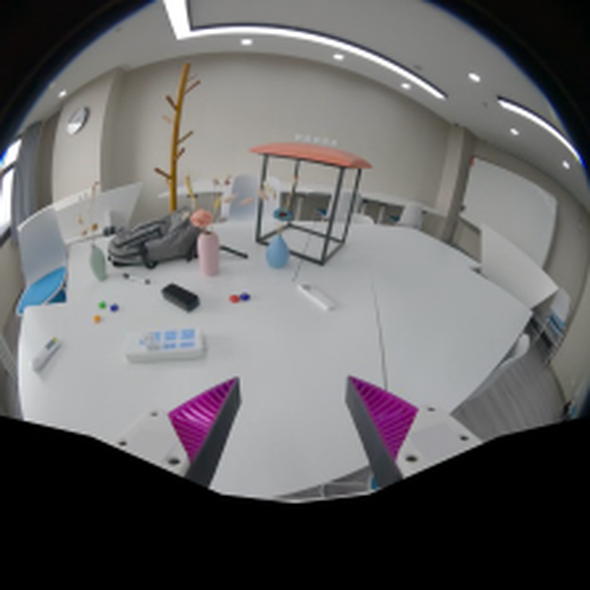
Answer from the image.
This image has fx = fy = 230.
I need to know which of the spot at (425, 130) and the spot at (314, 472) is farther from the camera.
Answer: the spot at (425, 130)
Tell me the distance between the camera and the spot at (298, 254). Roughly is fine.
Answer: 100 cm
Quick one: depth of the spot at (214, 333)? Roughly is fine.
Answer: 58 cm
Let me know the depth of the spot at (472, 256). Roughly is fine.
Answer: 349 cm
